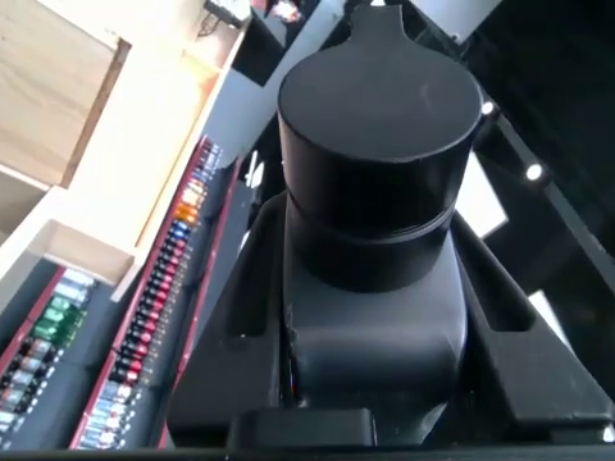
### What's the camera's distance to the surface at column 23, row 122? Answer in a sentence.
The surface at column 23, row 122 has a depth from the camera of 67.3 cm.

### What's the camera's distance to the surface at column 63, row 164? Answer in a sentence.
The surface at column 63, row 164 has a depth from the camera of 71.8 cm.

### What's the camera's distance to the surface at column 39, row 183? Answer in a sentence.
The surface at column 39, row 183 has a depth from the camera of 72.6 cm.

### What's the camera's distance to the surface at column 27, row 191? Answer in a sentence.
The surface at column 27, row 191 has a depth from the camera of 73.2 cm.

### What's the camera's distance to the surface at column 98, row 30? Answer in a sentence.
The surface at column 98, row 30 has a depth from the camera of 58.9 cm.

